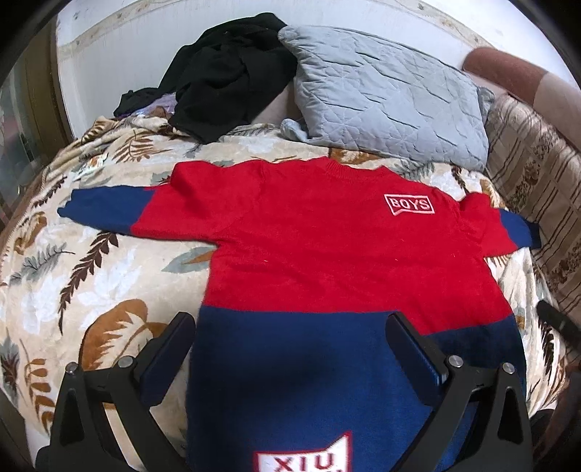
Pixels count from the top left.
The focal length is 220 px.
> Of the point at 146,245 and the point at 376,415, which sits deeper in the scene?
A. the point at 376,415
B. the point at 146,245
B
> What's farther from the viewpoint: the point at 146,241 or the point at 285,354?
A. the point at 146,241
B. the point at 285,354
A
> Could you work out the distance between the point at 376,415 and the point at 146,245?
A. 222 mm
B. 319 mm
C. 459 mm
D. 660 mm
B
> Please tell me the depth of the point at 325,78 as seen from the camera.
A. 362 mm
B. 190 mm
A
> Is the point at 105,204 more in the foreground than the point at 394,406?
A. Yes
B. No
B
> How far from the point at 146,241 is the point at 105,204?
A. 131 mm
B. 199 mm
A
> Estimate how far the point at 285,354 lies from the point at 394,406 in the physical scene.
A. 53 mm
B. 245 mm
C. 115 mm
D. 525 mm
C
